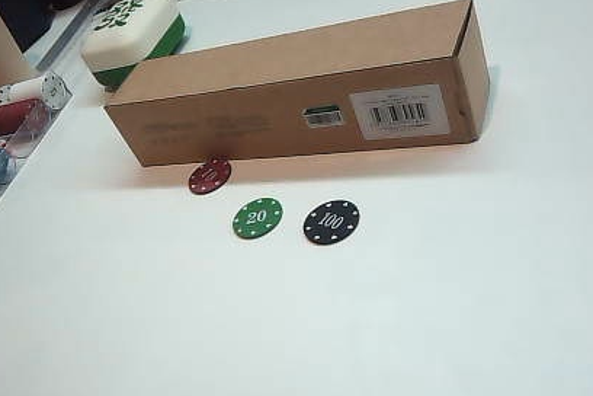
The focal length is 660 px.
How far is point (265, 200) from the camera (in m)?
0.486
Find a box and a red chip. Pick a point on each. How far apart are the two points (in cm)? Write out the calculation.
Box: pixel (387, 80), depth ≈ 42.5 cm
Red chip: pixel (212, 173), depth ≈ 53.8 cm
Offset in the image plane ≈ 12.3 cm
Depth offset = 53.8 − 42.5 = 11.3 cm
Distance = √(offset in the image plane² + depth offset²) = √(12.3² + 11.3²) = 16.7 cm
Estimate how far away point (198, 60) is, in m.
0.536
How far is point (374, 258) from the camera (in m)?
0.405
